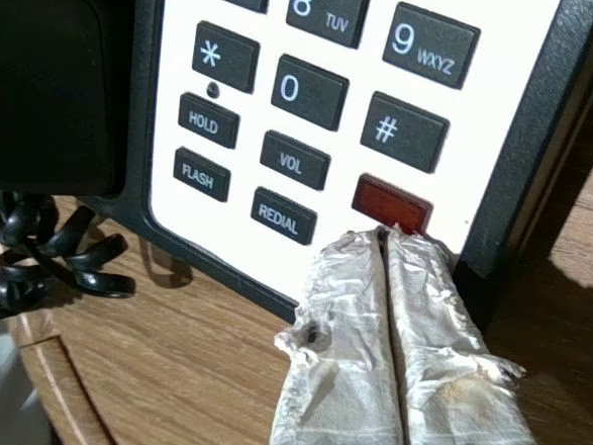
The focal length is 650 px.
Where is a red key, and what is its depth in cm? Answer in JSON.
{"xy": [391, 204], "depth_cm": 11.8}
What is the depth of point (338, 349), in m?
0.092
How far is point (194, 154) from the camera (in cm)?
13.5
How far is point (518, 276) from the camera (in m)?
0.142
